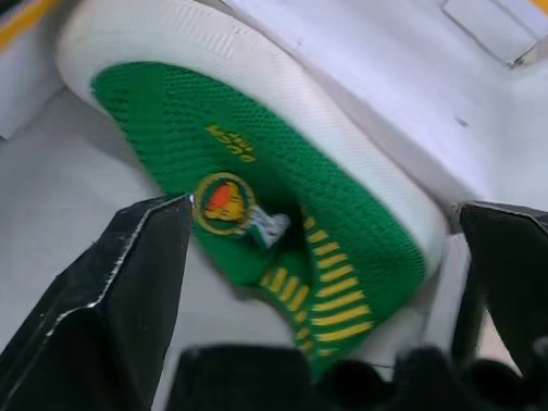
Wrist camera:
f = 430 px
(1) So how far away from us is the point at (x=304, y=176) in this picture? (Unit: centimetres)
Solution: 12.0 centimetres
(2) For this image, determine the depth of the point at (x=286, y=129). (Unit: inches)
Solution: 4.5 inches
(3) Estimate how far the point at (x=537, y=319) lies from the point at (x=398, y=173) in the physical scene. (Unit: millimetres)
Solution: 59 millimetres
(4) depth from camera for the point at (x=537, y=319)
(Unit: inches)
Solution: 2.8 inches
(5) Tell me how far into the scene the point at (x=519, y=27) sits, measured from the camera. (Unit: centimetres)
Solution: 17.0 centimetres
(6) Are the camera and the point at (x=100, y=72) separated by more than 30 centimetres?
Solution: Nope
